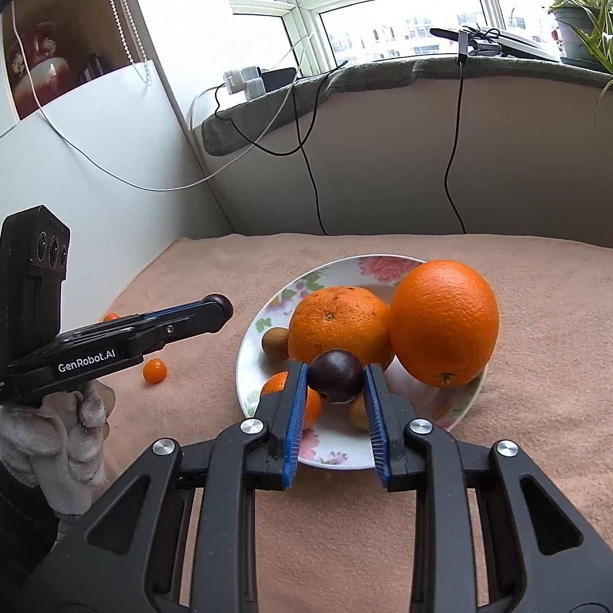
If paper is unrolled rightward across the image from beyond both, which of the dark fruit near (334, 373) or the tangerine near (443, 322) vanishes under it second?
the tangerine
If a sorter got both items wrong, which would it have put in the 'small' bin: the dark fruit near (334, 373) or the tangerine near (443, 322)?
the tangerine
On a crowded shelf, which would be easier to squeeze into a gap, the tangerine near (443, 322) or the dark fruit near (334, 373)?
the dark fruit
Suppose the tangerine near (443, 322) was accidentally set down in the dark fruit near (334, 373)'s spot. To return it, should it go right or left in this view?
right
